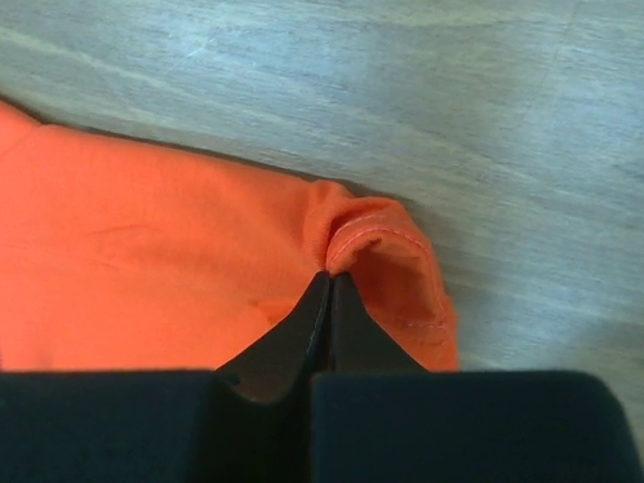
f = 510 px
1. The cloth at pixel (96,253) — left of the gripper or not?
yes
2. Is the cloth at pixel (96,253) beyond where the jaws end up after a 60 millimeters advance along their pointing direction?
no
